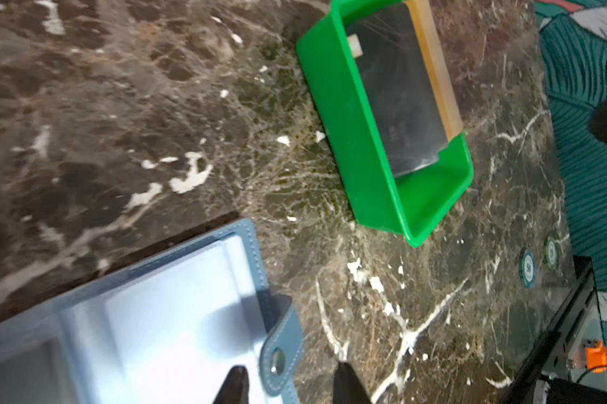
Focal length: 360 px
Gripper fixed: must the small green plastic tray located at <400, 215> move left to align with it?
[1] Yes
[2] No
1
Would the fingertips overshoot the small green plastic tray located at <400, 215> if the gripper advanced 50 millimetres?
[1] No
[2] Yes
1
